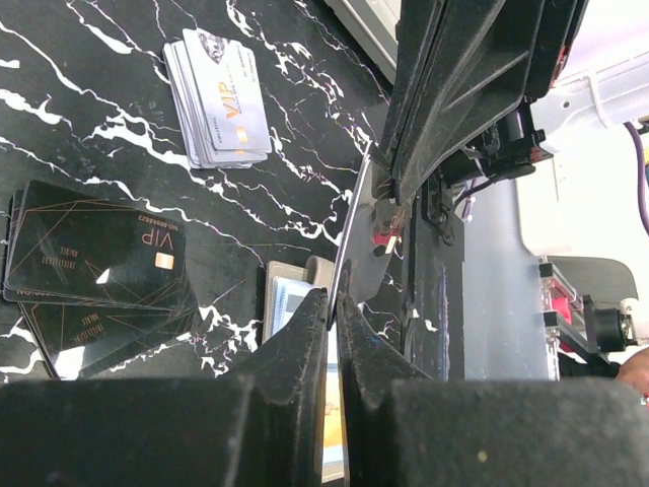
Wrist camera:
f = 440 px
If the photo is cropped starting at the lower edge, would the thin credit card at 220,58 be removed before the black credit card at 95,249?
no

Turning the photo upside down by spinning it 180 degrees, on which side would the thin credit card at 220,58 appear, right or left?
right

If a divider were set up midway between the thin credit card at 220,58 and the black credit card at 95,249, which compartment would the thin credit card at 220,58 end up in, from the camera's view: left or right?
right

